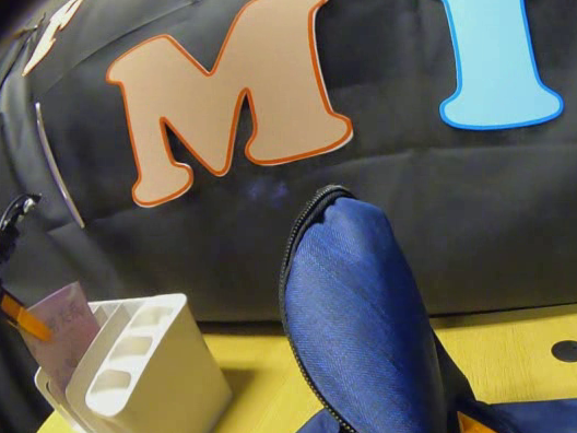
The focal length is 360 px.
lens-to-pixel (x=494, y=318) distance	53 cm
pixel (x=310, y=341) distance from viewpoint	10 cm
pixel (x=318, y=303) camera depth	11 cm
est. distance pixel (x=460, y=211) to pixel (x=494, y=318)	24 cm
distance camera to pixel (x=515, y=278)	51 cm
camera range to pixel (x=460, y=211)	50 cm
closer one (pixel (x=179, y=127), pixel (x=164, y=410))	Pixel (x=164, y=410)
